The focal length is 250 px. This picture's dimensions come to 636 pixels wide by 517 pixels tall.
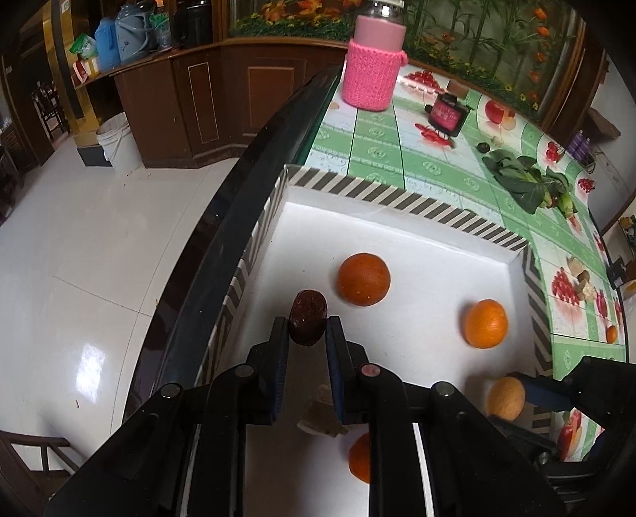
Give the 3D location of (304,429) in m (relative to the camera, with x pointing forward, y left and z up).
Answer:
(0.097, 0.001, -0.080)

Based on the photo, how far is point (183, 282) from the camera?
5.76 inches

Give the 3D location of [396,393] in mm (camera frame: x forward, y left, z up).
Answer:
(65, -28, -42)

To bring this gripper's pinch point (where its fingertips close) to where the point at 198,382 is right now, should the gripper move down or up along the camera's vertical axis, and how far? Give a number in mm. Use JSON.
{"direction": "down", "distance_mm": 18}

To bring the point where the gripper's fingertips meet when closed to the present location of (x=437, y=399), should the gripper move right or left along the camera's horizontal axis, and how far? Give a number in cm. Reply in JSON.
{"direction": "right", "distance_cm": 4.2}

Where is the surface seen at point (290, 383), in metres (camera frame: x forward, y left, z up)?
(0.121, 0.009, -0.067)

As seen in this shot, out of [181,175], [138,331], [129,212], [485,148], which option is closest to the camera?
[485,148]

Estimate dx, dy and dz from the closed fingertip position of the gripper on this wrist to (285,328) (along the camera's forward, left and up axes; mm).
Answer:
(-20, 10, 3)

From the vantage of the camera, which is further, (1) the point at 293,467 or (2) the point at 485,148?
(2) the point at 485,148

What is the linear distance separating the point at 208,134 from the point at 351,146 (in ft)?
4.097

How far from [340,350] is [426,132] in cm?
34.2

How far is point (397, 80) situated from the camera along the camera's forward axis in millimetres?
364

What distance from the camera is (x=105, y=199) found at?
44.78 inches

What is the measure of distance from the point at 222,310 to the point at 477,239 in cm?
19.5

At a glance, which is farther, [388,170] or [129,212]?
[129,212]

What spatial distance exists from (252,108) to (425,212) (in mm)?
1260

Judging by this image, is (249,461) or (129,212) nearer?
(249,461)

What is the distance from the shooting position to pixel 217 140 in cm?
124.0

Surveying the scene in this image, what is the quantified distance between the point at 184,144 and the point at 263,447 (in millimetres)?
1428

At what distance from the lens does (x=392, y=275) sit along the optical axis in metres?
0.162

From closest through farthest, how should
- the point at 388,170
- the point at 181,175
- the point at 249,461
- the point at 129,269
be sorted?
the point at 249,461
the point at 388,170
the point at 129,269
the point at 181,175

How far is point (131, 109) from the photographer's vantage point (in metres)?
0.900

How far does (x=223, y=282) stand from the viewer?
11.3cm

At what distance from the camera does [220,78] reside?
92.9 centimetres

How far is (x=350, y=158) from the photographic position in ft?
0.761

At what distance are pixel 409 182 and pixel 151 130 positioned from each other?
4.710 feet

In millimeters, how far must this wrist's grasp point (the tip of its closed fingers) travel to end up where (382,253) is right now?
79
